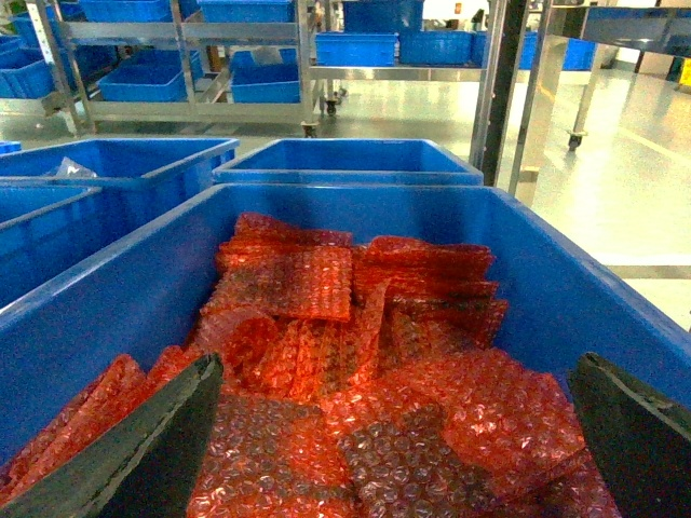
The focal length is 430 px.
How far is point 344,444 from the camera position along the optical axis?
0.25m

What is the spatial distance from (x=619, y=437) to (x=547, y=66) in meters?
0.76

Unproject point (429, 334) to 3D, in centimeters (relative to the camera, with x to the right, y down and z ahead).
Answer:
(7.1, 6.2, 40.8)

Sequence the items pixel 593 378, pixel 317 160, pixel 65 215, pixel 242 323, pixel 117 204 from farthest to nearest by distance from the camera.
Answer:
pixel 317 160, pixel 117 204, pixel 65 215, pixel 242 323, pixel 593 378

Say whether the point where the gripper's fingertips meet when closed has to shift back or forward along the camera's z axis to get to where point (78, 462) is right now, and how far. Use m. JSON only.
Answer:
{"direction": "back", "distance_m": 0.036}

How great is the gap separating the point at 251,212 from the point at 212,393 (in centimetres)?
43.3

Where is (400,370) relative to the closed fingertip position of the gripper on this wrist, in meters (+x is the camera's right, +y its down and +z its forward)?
(0.023, 0.048, 0.199)

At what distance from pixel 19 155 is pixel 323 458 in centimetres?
84.7

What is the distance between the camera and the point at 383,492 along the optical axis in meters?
0.21

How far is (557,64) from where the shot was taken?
704 millimetres

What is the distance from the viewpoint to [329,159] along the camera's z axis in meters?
0.96

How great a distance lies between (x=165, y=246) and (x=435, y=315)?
257 millimetres

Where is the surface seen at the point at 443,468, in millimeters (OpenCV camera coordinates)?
(47, 105, 226)

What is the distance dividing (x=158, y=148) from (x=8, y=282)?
653 mm

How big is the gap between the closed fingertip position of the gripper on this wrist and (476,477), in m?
0.16

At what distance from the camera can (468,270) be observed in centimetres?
45.5

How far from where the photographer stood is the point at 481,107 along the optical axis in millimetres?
777

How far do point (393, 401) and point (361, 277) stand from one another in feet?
0.61

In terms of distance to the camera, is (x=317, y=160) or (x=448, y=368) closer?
(x=448, y=368)

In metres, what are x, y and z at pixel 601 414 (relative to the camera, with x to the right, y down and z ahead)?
(0.052, 0.031, 0.090)

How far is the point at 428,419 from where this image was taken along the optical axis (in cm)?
25.5

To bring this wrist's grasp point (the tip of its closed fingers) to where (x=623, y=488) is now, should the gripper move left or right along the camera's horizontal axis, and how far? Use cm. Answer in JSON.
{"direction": "right", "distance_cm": 4.4}

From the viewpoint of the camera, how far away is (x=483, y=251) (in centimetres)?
45.6

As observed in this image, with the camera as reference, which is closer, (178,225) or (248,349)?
(248,349)

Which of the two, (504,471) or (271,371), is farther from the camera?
(271,371)

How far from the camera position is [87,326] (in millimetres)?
270

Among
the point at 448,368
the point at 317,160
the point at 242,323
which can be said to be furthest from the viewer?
the point at 317,160
